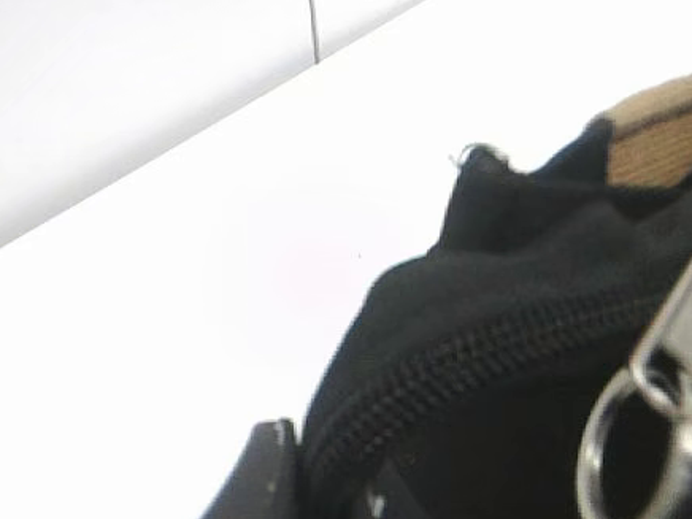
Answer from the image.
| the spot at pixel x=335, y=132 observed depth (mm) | 488 |
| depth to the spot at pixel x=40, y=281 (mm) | 403 |
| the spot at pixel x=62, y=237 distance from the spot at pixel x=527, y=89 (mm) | 300 |
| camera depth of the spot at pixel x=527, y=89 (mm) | 508 |
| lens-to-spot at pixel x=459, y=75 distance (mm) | 525 |
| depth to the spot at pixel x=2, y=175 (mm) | 439 |
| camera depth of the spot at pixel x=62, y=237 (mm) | 427 |
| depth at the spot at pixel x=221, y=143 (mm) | 484 |
